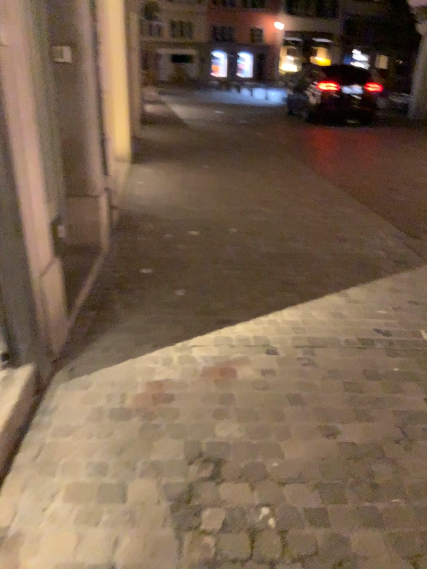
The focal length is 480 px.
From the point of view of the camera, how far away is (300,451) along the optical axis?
6.04 feet

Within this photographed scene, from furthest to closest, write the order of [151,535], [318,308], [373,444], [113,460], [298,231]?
[298,231] > [318,308] > [373,444] > [113,460] > [151,535]

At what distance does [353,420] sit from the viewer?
6.64ft

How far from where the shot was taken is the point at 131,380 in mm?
2223

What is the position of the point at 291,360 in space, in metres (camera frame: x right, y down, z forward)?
(0.40, 0.42, 2.43)

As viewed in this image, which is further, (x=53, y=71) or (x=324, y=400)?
(x=53, y=71)

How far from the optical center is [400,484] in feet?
5.62

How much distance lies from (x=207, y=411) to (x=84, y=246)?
199cm

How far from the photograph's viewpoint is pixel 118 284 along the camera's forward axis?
320 cm

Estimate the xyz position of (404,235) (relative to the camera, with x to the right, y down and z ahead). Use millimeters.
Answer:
(1799, -400, 4461)

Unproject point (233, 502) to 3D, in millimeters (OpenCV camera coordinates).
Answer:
(70, 755, 1604)

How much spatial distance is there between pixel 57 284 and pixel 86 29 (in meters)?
1.79

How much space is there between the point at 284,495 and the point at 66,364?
1215 mm

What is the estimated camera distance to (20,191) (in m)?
1.86

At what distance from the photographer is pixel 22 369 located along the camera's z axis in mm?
2014

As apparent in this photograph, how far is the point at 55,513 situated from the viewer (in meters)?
1.53

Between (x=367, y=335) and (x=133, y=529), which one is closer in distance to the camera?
(x=133, y=529)

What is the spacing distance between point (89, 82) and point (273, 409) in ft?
8.15

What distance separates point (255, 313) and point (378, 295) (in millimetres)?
916

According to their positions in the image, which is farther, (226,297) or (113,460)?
(226,297)

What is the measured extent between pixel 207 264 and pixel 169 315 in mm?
870

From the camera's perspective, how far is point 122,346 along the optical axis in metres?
2.49

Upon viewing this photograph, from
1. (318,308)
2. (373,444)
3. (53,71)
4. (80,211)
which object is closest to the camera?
(373,444)
